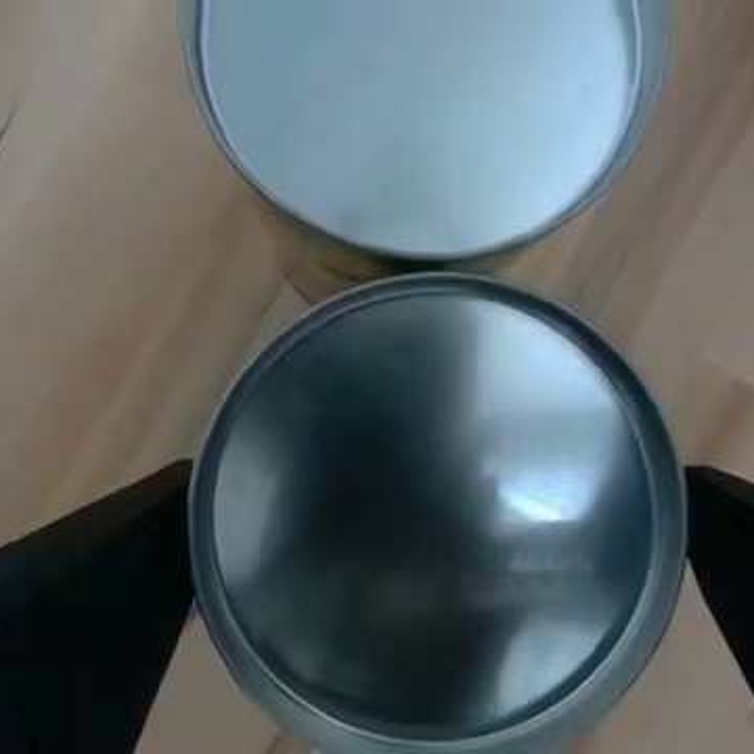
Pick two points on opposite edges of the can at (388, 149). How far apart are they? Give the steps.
Actual size ≈ 5.3 cm
Endpoints: (223, 149), (633, 149)
Size in the image = 633 - 223 = 410 px
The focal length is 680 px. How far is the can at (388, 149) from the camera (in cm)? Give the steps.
Distance = focal length * actual size / size in the image = 680 * 5.3 / 410 = 8.8 cm
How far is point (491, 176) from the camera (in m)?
0.087
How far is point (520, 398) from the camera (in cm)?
8.9
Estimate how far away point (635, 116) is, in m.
0.089
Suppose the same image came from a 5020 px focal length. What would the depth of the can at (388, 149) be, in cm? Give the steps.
Distance = focal length * actual size / size in the image = 5020 * 5.3 / 410 = 64.9 cm
